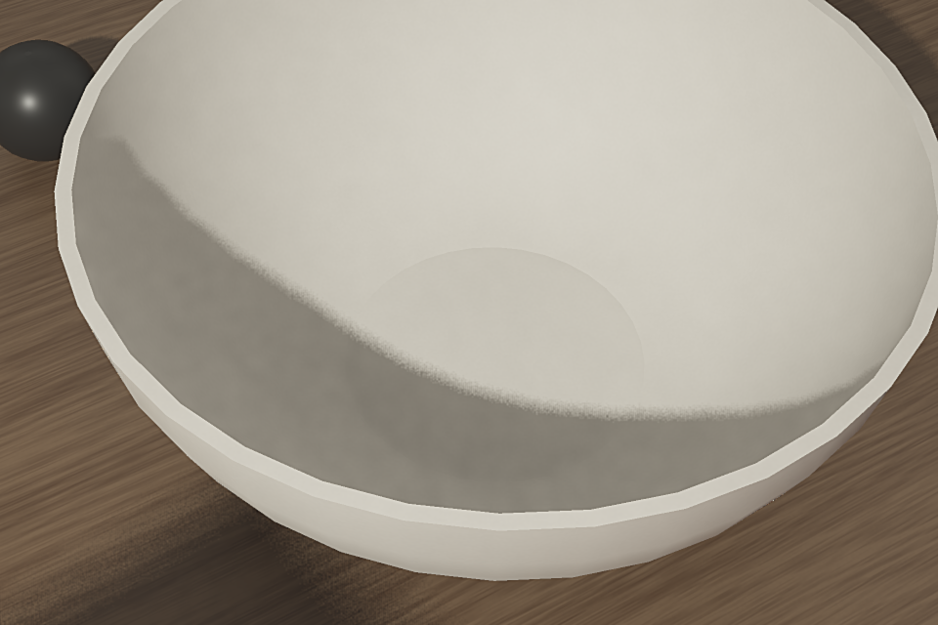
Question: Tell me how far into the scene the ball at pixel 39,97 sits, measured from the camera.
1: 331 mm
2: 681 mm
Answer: 1

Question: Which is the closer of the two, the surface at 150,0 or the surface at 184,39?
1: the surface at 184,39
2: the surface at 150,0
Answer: 1

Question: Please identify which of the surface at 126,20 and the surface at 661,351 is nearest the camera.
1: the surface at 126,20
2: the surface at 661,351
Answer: 2

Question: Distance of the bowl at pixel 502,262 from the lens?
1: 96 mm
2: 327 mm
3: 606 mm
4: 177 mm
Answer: 2

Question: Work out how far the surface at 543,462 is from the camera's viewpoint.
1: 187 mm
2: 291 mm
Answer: 2

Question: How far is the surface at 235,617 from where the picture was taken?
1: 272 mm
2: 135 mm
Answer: 1

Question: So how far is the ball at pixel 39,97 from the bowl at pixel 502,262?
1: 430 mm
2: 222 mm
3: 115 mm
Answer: 3

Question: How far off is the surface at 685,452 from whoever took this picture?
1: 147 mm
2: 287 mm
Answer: 2

